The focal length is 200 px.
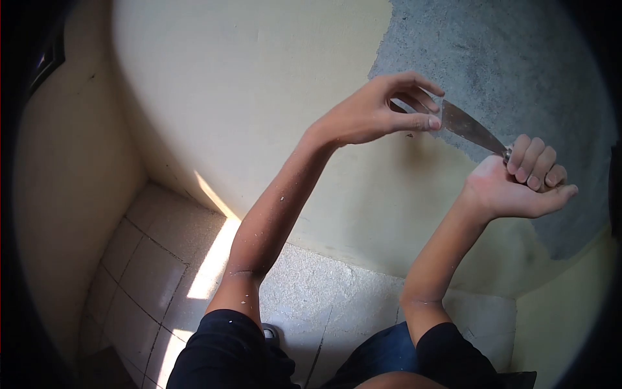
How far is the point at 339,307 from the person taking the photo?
71.4 centimetres

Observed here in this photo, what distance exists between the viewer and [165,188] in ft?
2.636

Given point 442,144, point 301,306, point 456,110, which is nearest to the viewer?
point 456,110

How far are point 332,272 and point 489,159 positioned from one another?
755mm

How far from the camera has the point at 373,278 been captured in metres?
0.812

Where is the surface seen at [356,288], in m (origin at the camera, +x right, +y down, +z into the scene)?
(0.164, 0.409, 0.773)

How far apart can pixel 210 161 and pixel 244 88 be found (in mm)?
267

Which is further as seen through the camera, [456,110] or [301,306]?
[301,306]

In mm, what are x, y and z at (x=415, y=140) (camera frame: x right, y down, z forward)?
(180, -96, 332)

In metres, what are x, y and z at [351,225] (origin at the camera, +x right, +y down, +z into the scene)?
(0.103, 0.103, 0.612)

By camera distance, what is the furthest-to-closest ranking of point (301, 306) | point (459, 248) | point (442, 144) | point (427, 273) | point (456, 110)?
point (301, 306) > point (442, 144) > point (427, 273) > point (459, 248) > point (456, 110)

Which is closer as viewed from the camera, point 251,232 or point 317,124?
point 317,124

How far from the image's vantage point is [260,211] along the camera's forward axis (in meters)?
0.261

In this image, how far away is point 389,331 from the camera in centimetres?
30.9

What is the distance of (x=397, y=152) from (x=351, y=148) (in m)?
0.094

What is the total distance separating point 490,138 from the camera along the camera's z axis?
5.81 inches

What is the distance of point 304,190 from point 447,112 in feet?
0.672

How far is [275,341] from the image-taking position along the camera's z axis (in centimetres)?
54.6

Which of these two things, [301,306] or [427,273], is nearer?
[427,273]

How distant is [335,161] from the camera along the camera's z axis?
43.0cm

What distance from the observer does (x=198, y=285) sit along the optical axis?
0.632 meters

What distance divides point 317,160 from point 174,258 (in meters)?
0.822

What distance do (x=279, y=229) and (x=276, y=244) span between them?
0.091 feet
